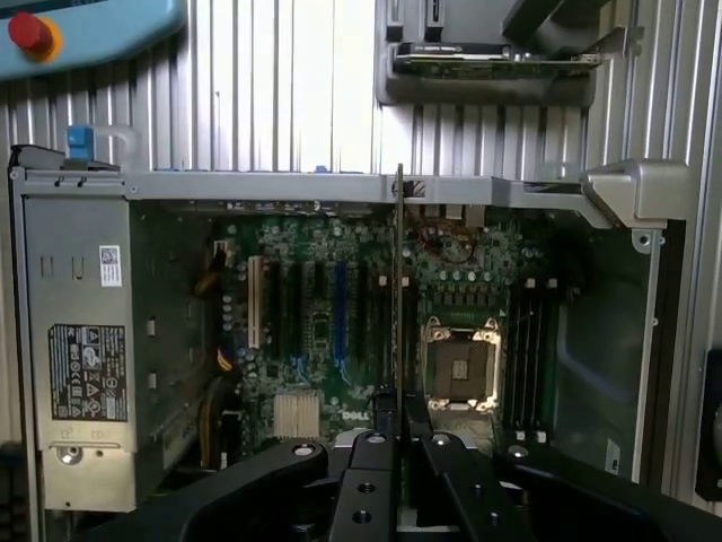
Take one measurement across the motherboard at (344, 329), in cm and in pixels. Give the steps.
Physical span ≈ 28.1 cm
Edge pixels: (220, 334), (512, 323)
Span in the image = √((512 − 220)² + (334 − 323)²) = 292 px
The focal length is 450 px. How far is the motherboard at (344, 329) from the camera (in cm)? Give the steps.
Depth = focal length × physical span ÷ span in the image = 450 × 28.1 ÷ 292 = 43.3 cm
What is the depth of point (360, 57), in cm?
42.1
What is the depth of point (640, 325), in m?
0.279
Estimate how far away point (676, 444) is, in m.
0.453
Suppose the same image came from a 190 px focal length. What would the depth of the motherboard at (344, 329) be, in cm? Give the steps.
Depth = focal length × physical span ÷ span in the image = 190 × 28.1 ÷ 292 = 18.3 cm
